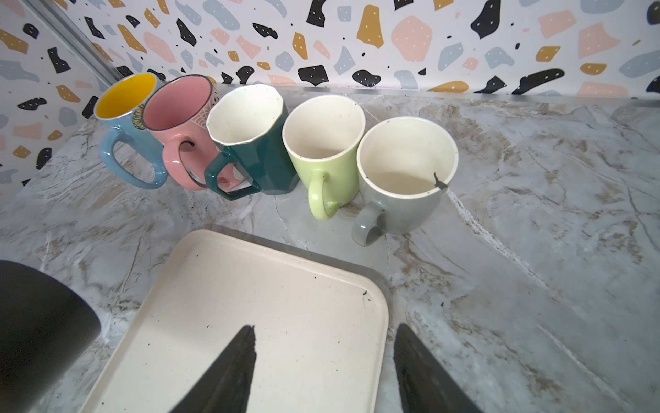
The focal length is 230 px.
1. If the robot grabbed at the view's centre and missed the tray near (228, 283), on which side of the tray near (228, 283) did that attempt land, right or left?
right
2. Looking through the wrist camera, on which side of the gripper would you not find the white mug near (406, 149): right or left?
left
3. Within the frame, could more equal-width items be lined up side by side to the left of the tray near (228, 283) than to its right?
no
